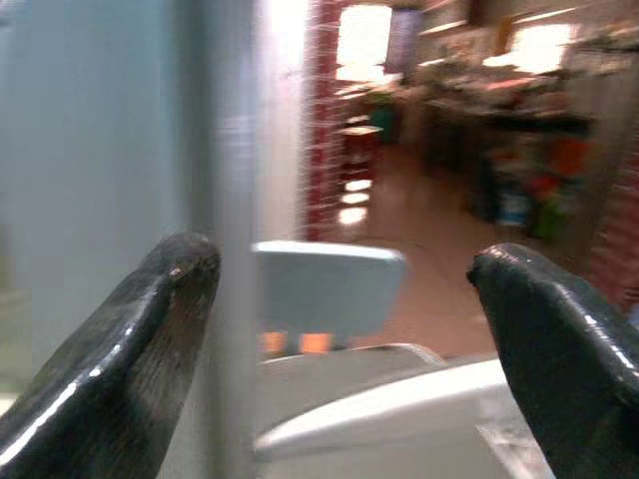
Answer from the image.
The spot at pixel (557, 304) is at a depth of 7 cm.
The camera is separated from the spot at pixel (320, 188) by 97 cm.
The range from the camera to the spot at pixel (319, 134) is 93 cm.
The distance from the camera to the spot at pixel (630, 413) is 6 cm.
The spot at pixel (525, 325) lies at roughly 8 cm from the camera.
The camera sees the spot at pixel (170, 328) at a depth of 7 cm.
